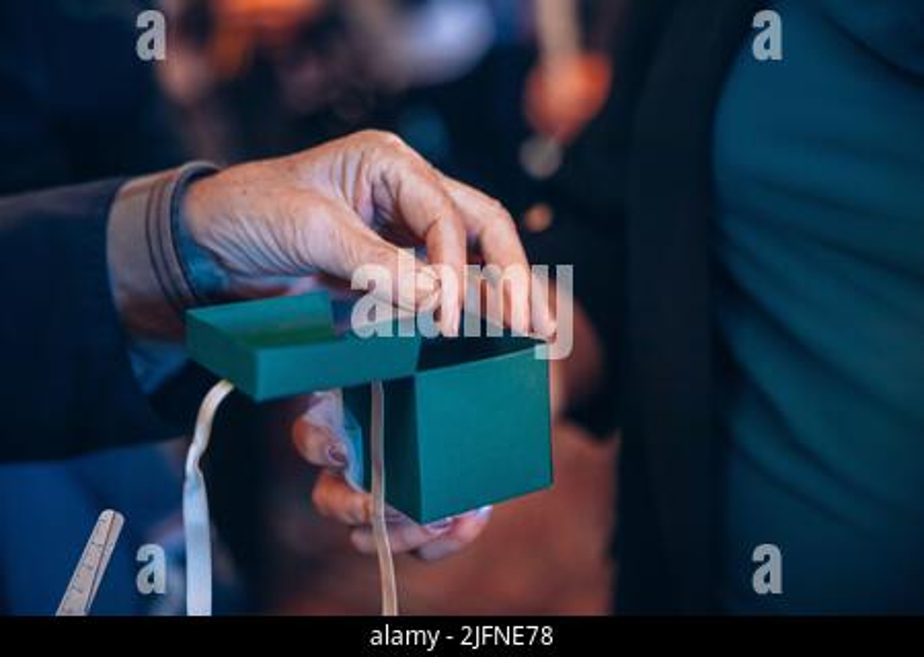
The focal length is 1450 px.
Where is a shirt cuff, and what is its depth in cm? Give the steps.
Pixel: (157, 269)
Endpoints: (150, 391), (157, 173)
Apparent size = √((157 − 150)² + (391 − 173)²) = 218 px
Real size ≈ 9.2 cm
Depth = focal length × real size ÷ apparent size = 1450 × 9.2 ÷ 218 = 61.2 cm
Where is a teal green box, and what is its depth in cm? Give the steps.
Pixel: (426, 397)
Endpoints: (187, 315), (549, 458)
Apparent size = √((549 − 187)² + (458 − 315)²) = 389 px
Real size ≈ 14.3 cm
Depth = focal length × real size ÷ apparent size = 1450 × 14.3 ÷ 389 = 53.3 cm
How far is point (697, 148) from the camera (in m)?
0.69
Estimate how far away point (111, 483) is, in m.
0.77
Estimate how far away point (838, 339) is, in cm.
65.0
